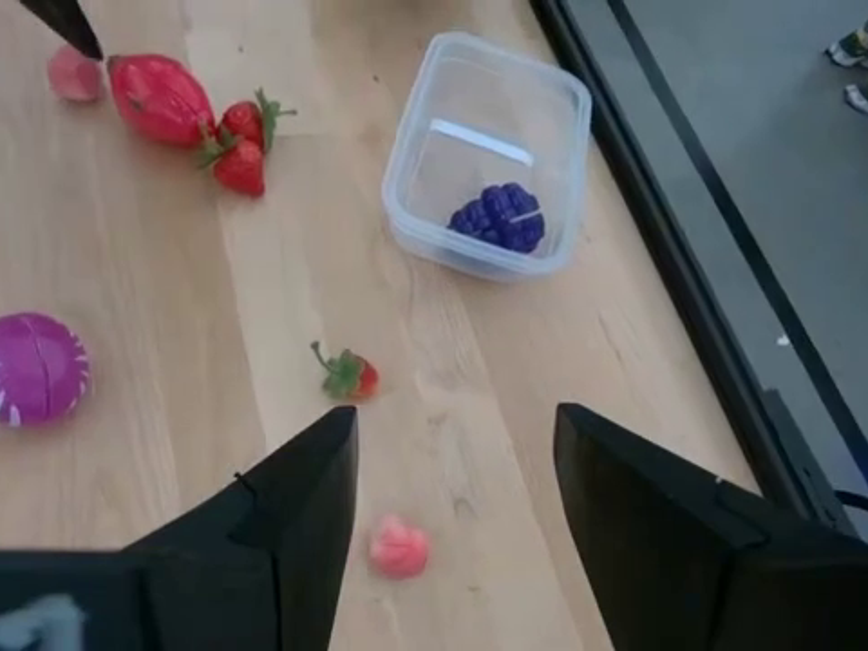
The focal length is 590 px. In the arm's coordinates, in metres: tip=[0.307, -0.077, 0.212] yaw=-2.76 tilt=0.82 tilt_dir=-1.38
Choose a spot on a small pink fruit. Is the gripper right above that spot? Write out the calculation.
Small pink fruit: pixel (396, 545)
Where the gripper would land: (335, 544)
Error right in the picture ≈ 0.028 m
Error up in the picture ≈ -0.002 m
Picture right, in the arm's axes = (cos(yaw), sin(yaw)) = (cos(-2.76), sin(-2.76)) = (-0.928, -0.372)
Picture up, in the arm's axes = (-sin(yaw), cos(yaw)) = (0.372, -0.928)
Move = error right · picture right + error up · picture up = 0.028 · (-0.928, -0.372) + (-0.002) · (0.372, -0.928) = (-0.027, -0.009) m
Target = tip + move = (0.307, -0.077) + (-0.027, -0.009) = (0.280, -0.086) m
Distance to move = √((-0.027)² + (-0.009)²) = 0.028 m
Lined up (within 0.02 m)? 0.028 ≥ 0.02, so no
